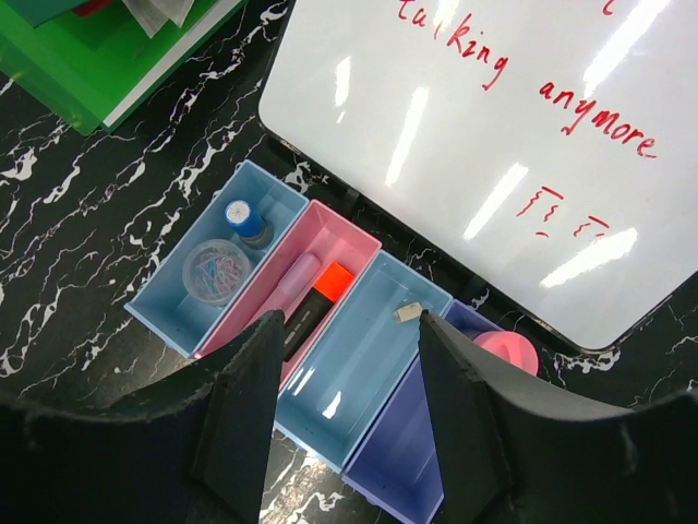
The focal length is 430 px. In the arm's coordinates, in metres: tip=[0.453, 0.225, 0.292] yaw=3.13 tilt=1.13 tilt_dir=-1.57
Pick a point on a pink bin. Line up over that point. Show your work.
Pink bin: pixel (321, 231)
Going straight down, the gripper lands at: (356, 359)
Offset right in the image ~ -0.035 m
Offset up in the image ~ 0.129 m
Image right, in the arm's axes = (cos(yaw), sin(yaw)) = (cos(3.13), sin(3.13)) = (-1.000, 0.012)
Image up, in the arm's axes = (-sin(yaw), cos(yaw)) = (-0.012, -1.000)
Move = offset right * image right + offset up * image up = -0.035 * (-1.000, 0.012) + 0.129 * (-0.012, -1.000) = (0.033, -0.129) m
New position = tip + move = (0.453, 0.225) + (0.033, -0.129) = (0.486, 0.096) m
Distance to move = sqrt(0.033**2 + (-0.129)**2) = 0.133 m
Already lined up (within 0.02 m)? 0.133 >= 0.02, so no
